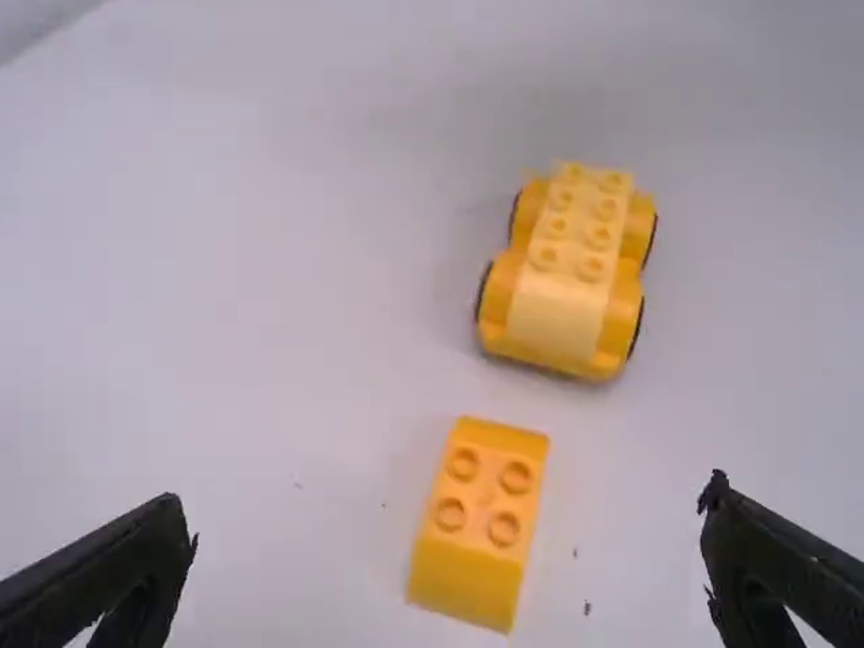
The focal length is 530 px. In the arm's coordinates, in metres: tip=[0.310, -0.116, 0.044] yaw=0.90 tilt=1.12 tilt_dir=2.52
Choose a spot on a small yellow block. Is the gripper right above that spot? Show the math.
Small yellow block: pixel (479, 520)
Where the gripper would land: (470, 596)
Error right in the picture ≈ 0.004 m
Error up in the picture ≈ 0.019 m
Picture right, in the arm's axes = (cos(yaw), sin(yaw)) = (cos(0.90), sin(0.90)) = (0.622, 0.783)
Picture up, in the arm's axes = (-sin(yaw), cos(yaw)) = (-0.783, 0.622)
Move = error right × picture right + error up × picture up = 0.004 × (0.622, 0.783) + 0.019 × (-0.783, 0.622) = (-0.012, 0.015) m
New position = tip + move = (0.310, -0.116) + (-0.012, 0.015) = (0.298, -0.101) m
Distance to move = √((-0.012)² + 0.015²) = 0.019 m
Lined up (within 0.02 m)? 0.019 < 0.02, so yes
